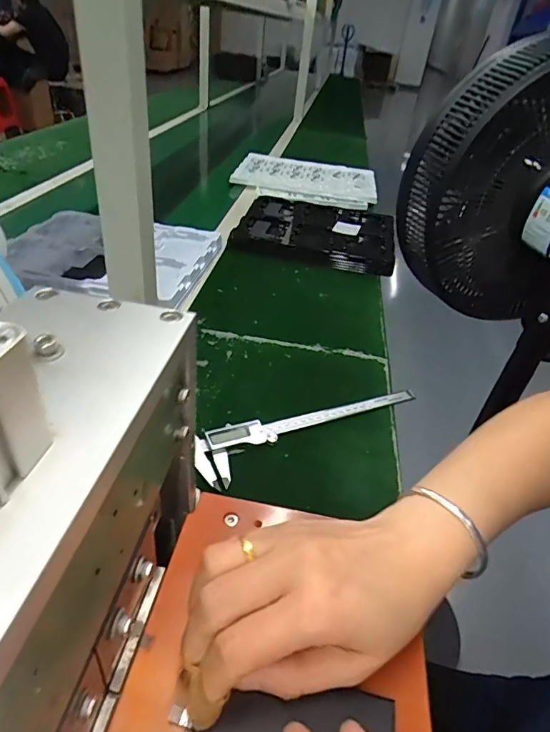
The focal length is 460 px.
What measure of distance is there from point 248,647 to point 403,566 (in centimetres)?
8.4

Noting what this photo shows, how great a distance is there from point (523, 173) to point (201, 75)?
6.715ft

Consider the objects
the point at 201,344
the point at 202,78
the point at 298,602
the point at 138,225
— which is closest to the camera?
the point at 298,602

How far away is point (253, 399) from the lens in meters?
0.537

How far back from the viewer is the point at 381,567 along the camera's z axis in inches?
8.52

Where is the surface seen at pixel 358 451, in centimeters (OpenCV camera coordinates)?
(9.1, 9.3, 49.8)

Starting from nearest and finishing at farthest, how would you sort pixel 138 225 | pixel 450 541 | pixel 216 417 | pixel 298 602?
pixel 298 602, pixel 450 541, pixel 138 225, pixel 216 417

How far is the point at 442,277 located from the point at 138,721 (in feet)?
1.817

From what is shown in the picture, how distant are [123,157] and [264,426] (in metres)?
0.291

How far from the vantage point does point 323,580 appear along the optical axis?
0.198 m

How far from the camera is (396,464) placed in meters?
0.491

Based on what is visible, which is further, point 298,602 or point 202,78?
point 202,78

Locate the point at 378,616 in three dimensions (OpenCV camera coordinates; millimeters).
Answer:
(45, 109, 200)

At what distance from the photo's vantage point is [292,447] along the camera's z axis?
482 mm

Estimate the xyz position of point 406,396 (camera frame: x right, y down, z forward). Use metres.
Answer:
(0.162, 0.038, 0.570)

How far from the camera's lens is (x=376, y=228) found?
97.5 cm

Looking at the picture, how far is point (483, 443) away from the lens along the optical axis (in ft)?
1.042

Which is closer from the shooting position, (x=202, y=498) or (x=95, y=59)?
(x=202, y=498)

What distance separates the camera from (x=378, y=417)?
538 millimetres

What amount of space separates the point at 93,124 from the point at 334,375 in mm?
380

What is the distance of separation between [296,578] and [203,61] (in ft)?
7.888

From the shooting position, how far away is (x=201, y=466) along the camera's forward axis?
44.7 cm
